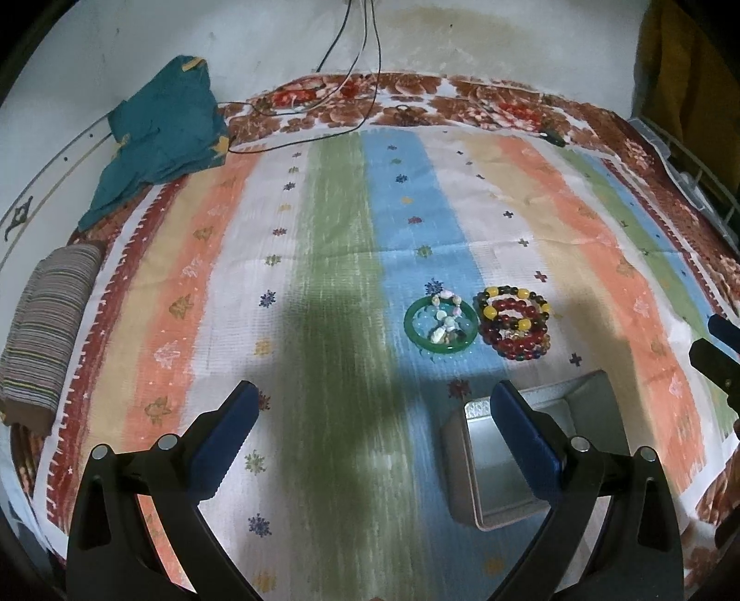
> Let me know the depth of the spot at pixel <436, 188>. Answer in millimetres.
416 millimetres.
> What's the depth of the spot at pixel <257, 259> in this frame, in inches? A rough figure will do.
13 inches.
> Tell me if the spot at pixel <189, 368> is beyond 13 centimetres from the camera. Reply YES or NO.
YES.
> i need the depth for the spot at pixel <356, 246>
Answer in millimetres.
348 millimetres.
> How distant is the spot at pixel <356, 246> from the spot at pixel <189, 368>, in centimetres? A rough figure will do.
24 centimetres.
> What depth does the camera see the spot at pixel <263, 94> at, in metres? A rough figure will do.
0.67 metres.
